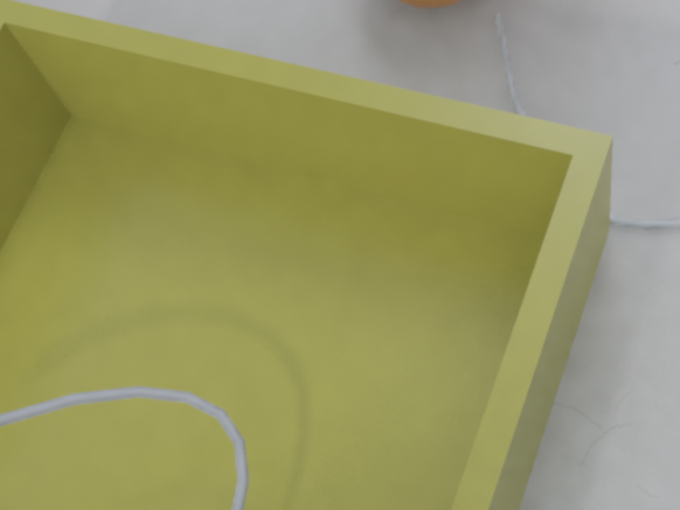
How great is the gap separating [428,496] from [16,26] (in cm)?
25.0

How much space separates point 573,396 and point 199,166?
0.192m

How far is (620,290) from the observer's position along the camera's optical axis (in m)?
0.475

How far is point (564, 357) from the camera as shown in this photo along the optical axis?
1.497 feet

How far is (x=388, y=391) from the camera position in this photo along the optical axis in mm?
471

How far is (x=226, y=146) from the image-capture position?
52.4 centimetres

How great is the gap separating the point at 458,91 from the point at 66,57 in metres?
0.168

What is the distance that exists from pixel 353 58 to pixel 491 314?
0.466 feet

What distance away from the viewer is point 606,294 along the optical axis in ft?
1.559

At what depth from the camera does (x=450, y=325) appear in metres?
0.479

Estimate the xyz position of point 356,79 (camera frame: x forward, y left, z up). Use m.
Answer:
(0.450, -0.006, 0.065)

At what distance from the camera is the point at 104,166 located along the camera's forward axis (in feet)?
1.778

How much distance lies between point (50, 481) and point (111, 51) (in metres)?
0.173

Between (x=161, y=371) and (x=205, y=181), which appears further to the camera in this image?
(x=205, y=181)

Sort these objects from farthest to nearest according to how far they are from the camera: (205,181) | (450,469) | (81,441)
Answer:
1. (205,181)
2. (81,441)
3. (450,469)

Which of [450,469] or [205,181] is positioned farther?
[205,181]

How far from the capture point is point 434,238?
49.6cm

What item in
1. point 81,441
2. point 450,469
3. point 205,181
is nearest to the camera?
point 450,469

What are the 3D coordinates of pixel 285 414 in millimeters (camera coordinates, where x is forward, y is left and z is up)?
(475, 21, -63)

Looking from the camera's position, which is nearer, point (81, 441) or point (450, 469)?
point (450, 469)

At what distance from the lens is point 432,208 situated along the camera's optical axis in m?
0.502

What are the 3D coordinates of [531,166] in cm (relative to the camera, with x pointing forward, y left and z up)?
(43.8, -6.9, 3.2)

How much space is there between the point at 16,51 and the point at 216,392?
16.6 centimetres
